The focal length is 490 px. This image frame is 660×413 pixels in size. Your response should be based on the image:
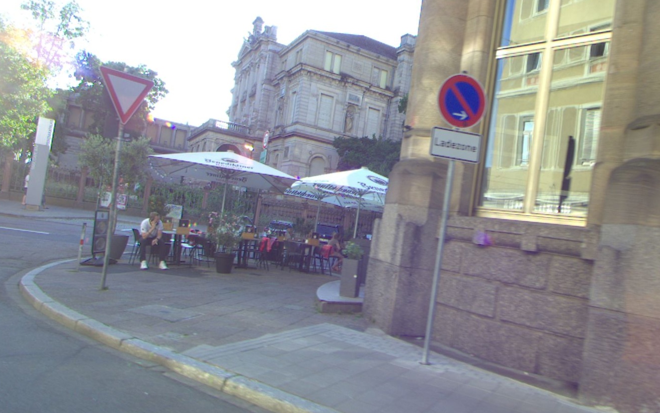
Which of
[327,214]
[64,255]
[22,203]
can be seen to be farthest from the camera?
[327,214]

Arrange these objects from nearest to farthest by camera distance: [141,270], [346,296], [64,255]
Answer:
[346,296] → [141,270] → [64,255]

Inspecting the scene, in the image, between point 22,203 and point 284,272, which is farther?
point 22,203

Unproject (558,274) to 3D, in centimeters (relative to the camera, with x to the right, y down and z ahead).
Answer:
(264, 76, 536)

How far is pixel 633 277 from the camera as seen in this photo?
14.6ft

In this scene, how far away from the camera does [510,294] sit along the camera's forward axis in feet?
18.9

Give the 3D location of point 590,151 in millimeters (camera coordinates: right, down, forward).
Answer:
(7399, -1518, 13213)

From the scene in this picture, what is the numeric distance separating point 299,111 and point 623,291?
38.3 meters

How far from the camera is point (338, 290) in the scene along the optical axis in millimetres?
8879

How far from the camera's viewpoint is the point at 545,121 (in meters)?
6.15

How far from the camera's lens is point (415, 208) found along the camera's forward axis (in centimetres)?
685

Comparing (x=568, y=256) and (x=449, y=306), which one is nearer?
(x=568, y=256)

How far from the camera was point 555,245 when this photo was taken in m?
5.36

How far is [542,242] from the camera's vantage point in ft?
17.9

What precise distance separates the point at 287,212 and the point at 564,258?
119 feet

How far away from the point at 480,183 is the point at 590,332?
2683 millimetres

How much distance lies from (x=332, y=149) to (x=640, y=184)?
127ft

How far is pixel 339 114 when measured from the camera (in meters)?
42.9

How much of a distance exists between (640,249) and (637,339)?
0.83m

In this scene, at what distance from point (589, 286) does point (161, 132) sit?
262 ft

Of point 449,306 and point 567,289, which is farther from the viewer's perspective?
point 449,306

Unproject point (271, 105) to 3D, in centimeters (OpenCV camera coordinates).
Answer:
(-543, -927, 4832)

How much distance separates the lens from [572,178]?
1294 cm
